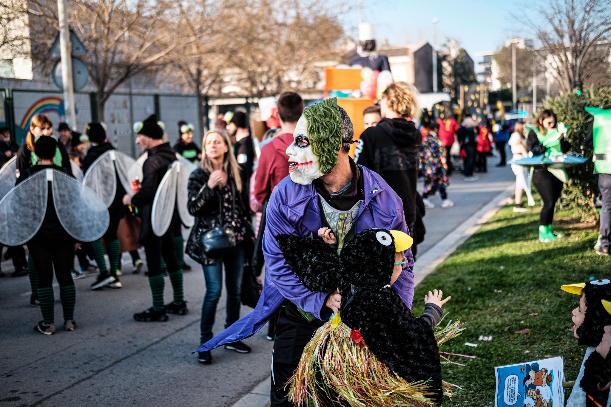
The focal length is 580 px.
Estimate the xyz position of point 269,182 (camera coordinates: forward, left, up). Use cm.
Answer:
(477, 30, 18)

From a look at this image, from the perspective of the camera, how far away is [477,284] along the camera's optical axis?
239 inches

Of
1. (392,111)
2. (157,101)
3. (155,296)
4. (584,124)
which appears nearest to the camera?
(392,111)

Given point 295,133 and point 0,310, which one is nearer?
point 295,133

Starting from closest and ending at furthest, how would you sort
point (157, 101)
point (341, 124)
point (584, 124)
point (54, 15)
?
point (341, 124) < point (584, 124) < point (54, 15) < point (157, 101)

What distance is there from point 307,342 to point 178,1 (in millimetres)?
13644

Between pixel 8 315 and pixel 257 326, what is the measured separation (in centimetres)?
442

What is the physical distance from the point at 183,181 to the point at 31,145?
162 cm

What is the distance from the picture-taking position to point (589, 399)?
8.80ft

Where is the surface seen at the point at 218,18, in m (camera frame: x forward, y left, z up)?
(17.75, 2.67, 5.69)

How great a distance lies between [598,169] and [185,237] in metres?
7.02

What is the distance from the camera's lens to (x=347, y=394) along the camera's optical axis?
2357 mm

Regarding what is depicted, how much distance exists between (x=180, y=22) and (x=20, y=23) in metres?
5.27

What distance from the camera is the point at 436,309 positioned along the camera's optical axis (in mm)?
2533

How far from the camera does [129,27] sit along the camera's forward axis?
13.4 m

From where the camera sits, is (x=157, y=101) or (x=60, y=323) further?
(x=157, y=101)

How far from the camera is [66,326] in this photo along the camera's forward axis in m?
5.58

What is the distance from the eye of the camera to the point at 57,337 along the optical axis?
542cm

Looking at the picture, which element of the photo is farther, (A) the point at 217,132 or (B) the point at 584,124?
(B) the point at 584,124

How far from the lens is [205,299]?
487 centimetres

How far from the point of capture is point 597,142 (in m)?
6.60

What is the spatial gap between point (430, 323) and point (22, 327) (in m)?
4.70

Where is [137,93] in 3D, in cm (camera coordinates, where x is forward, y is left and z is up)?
(1995, 580, 381)
